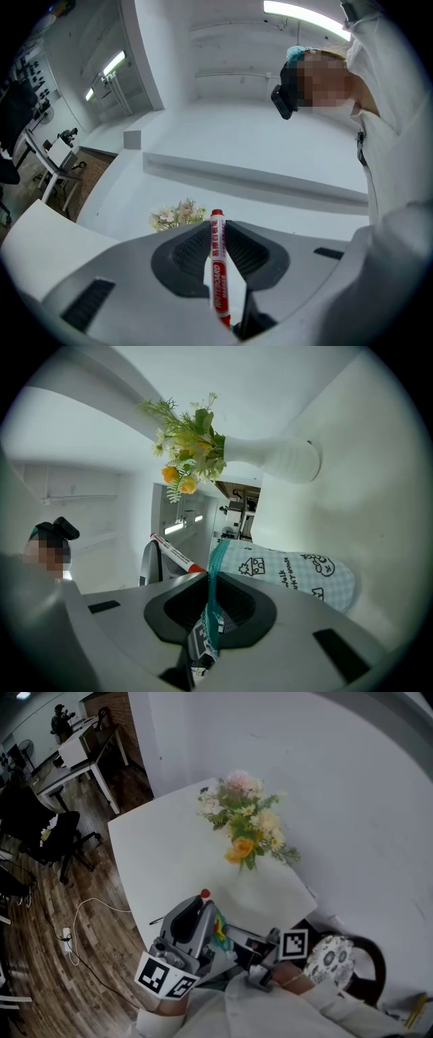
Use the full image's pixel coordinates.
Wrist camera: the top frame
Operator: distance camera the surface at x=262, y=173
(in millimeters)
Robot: About 655 millimeters from the camera.
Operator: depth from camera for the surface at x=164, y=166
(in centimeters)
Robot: Estimated at 98.7 centimeters.
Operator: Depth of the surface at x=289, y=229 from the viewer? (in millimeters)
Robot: Roughly 520 millimeters.
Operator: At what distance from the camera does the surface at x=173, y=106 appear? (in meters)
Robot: 1.294 meters.
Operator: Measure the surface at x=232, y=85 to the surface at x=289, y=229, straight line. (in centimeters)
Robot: I get 211.7 centimeters.
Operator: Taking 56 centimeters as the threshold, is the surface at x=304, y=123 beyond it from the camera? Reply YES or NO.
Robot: YES.
